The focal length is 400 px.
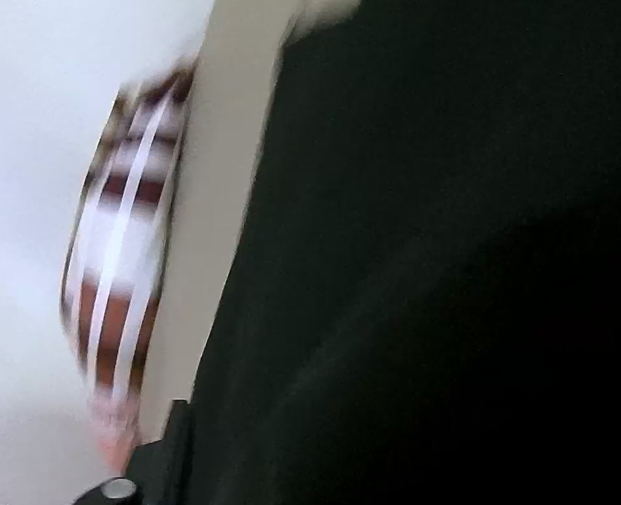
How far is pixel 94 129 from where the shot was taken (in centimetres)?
53.4

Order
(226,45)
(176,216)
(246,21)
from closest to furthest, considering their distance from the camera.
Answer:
(246,21), (226,45), (176,216)

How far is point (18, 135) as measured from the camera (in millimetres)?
480

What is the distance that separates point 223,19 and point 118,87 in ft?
0.79

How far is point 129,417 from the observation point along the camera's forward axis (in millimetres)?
497

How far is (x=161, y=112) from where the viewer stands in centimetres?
43.4

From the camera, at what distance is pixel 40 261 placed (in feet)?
1.86

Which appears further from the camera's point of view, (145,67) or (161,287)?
(145,67)

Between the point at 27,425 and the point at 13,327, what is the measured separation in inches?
10.70

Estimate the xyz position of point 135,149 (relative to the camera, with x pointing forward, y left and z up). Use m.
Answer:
(0.440, 0.206, 0.132)

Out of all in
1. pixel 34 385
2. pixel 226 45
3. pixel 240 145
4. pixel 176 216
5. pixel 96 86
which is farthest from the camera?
pixel 34 385

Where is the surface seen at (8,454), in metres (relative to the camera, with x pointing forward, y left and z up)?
(0.656, 0.715, -0.473)

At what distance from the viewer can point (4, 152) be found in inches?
18.83

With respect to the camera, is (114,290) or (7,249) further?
(7,249)

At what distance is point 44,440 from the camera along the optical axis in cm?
68.9

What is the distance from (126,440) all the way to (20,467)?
519 mm

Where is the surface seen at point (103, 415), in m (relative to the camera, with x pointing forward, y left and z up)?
(0.486, 0.298, -0.236)

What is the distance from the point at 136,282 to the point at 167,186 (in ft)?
0.40

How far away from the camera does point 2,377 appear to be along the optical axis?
59.7 centimetres

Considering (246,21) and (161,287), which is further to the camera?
(161,287)

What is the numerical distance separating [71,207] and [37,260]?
0.382 feet

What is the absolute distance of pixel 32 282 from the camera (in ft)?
1.88

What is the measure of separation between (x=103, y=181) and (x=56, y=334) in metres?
0.36
